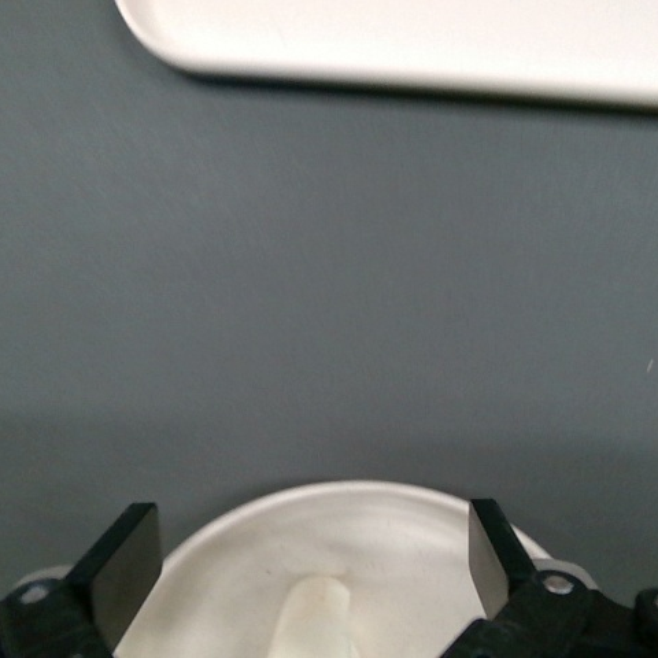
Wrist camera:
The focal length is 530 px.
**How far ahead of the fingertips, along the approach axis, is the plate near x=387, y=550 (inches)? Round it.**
About 2 inches

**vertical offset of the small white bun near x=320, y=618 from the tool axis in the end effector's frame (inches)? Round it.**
Down: 2 inches

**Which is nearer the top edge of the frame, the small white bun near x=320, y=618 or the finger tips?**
The finger tips

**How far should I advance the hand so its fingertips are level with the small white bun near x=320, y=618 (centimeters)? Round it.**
About 4 centimeters

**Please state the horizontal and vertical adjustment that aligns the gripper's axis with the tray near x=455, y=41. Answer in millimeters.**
Right: 52 millimeters, up: 174 millimeters

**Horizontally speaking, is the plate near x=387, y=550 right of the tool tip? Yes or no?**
Yes

